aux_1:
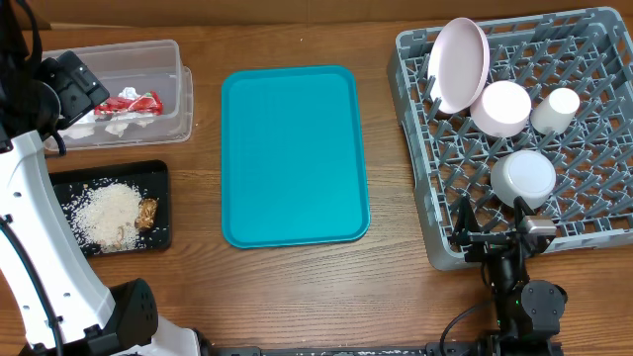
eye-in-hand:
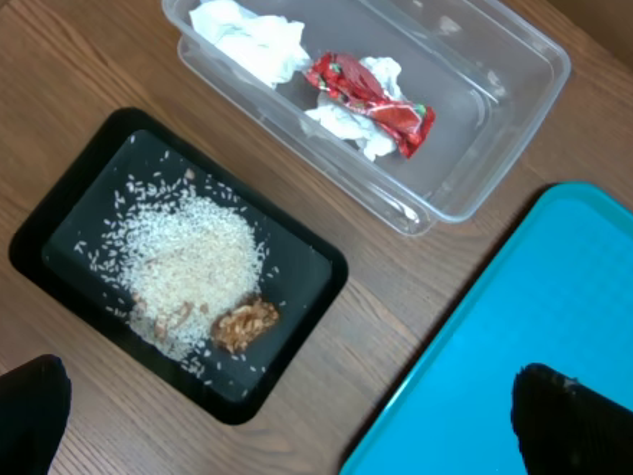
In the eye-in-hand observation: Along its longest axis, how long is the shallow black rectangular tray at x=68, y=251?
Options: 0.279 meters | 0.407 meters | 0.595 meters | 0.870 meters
0.279 meters
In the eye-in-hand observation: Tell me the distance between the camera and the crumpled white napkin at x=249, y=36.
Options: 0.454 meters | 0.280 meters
0.454 meters
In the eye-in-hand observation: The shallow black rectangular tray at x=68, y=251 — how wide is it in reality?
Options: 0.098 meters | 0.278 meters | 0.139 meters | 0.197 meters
0.197 meters
